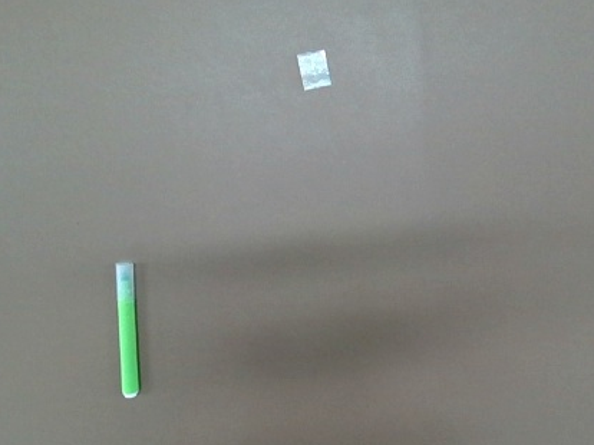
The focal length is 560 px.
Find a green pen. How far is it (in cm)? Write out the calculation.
Location: (122, 269)
Edge pixels: (124, 263), (131, 396)
Size in pixels = sqrt((131 - 124)^2 + (396 - 263)^2) = 133 px
Real size ≈ 12.9 cm
Distance = focal length * real size / size in pixels = 560 * 12.9 / 133 = 54.3 cm
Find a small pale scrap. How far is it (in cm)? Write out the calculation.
Location: (313, 65)
Edge pixels: (310, 52), (317, 88)
Size in pixels = sqrt((317 - 310)^2 + (88 - 52)^2) = 37 px
Real size ≈ 2.9 cm
Distance = focal length * real size / size in pixels = 560 * 2.9 / 37 = 43.9 cm
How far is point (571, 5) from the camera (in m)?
0.456
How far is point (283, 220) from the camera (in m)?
0.501
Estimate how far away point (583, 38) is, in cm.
46.3
